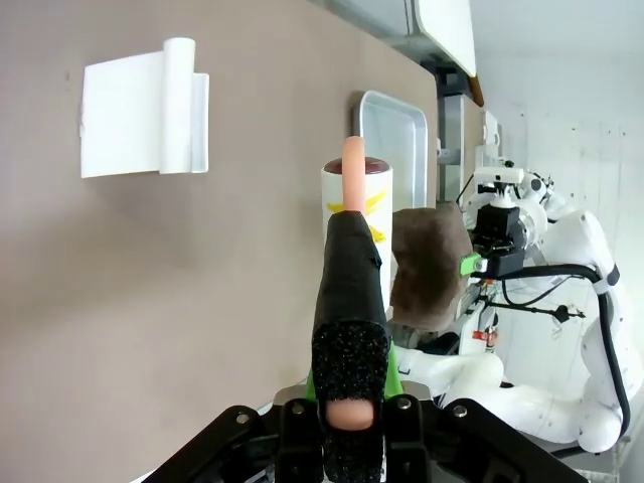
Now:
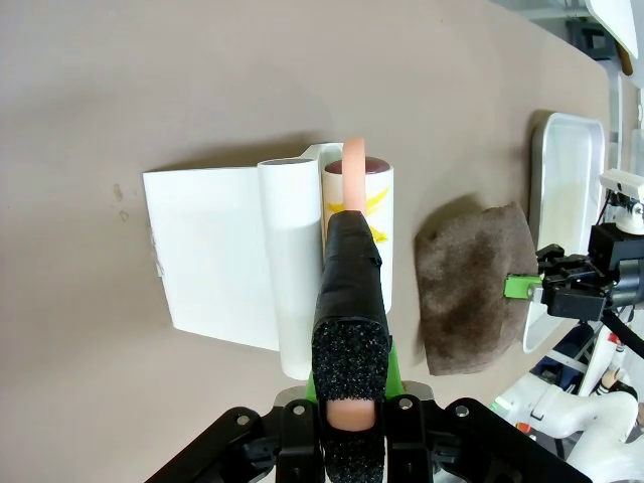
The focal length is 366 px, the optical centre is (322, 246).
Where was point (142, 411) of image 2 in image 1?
[45, 255]
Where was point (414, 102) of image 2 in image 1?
[255, 62]
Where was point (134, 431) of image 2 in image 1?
[34, 277]
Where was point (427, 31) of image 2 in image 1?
[269, 20]
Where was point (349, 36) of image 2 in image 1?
[217, 15]
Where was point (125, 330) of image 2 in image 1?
[47, 174]
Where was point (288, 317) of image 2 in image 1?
[170, 124]
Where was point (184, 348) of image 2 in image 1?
[86, 199]
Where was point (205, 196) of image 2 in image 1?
[126, 72]
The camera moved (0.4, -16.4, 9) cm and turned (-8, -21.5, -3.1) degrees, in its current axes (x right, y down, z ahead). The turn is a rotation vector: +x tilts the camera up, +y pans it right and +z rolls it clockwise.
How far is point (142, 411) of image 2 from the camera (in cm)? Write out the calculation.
In image 1: (45, 255)
Lens distortion: too large to triangulate
Depth by eye ≈ 22.8 cm
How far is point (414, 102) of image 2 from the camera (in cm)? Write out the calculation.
In image 1: (255, 62)
Lens distortion: too large to triangulate
Depth by eye ≈ 28.7 cm
